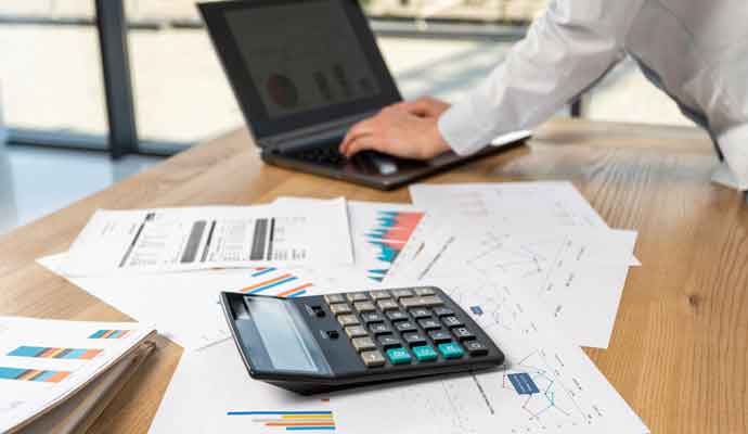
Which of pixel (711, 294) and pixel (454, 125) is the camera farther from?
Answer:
pixel (454, 125)
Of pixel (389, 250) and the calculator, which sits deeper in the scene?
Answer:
pixel (389, 250)
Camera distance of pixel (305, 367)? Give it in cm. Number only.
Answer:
85.3
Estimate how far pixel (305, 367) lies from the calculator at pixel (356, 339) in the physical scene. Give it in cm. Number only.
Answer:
5.4
